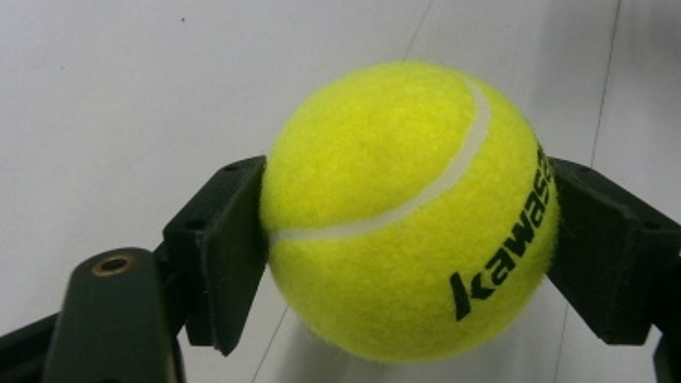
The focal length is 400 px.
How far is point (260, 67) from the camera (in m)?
0.183
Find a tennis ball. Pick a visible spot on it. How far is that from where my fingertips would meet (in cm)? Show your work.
Where the fingertips would meet: at (393, 202), depth ≈ 10.8 cm
Tennis ball: at (409, 214), depth ≈ 6.0 cm
Ahead = object depth - fingertip depth = 6.0 - 10.8 = -4.8 cm
Right of the fingertips ≈ 0.0 cm
Down from the fingertips ≈ 0.4 cm
Distance = √(ahead² + right² + down²) = √((-4.8)² + 0.0² + 0.4²) = 4.8 cm
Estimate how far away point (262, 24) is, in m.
0.195
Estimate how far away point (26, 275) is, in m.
0.136
